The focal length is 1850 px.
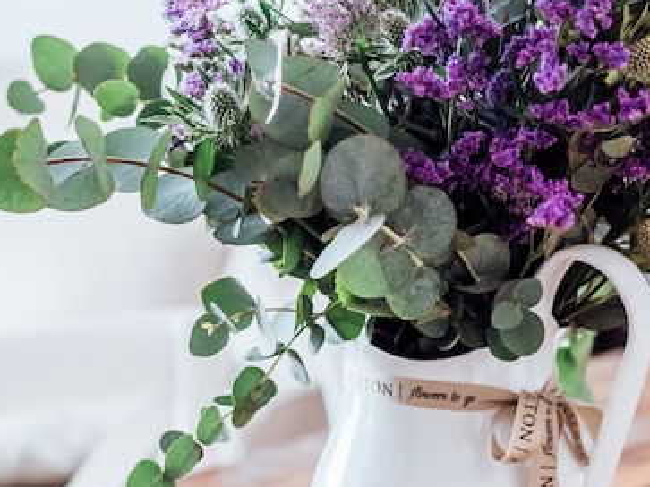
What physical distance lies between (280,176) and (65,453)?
1527mm

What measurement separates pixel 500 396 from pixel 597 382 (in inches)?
29.6

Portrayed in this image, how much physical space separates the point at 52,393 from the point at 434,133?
38.3 inches

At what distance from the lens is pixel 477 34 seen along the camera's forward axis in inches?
29.2

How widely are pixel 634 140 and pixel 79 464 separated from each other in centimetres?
156

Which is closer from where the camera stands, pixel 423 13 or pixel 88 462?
pixel 423 13

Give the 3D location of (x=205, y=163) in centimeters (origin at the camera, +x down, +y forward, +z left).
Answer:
(-3, 76, 5)

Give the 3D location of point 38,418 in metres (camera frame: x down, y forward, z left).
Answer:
(0.21, 2.23, 0.34)

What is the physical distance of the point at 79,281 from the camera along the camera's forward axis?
2417 mm

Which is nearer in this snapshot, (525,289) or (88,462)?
(525,289)

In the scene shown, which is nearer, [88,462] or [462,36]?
[462,36]

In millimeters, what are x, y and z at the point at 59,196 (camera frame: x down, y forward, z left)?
(-19, 746, 106)

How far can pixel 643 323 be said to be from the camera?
79 cm

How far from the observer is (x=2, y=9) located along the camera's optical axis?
3.79 meters

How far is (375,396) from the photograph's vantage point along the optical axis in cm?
83

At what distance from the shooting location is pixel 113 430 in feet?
6.19

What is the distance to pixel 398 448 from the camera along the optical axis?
0.82 m

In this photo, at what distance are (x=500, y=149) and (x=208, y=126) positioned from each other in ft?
0.40

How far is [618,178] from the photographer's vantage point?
0.78m

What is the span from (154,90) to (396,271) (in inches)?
5.1

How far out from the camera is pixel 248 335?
187 cm
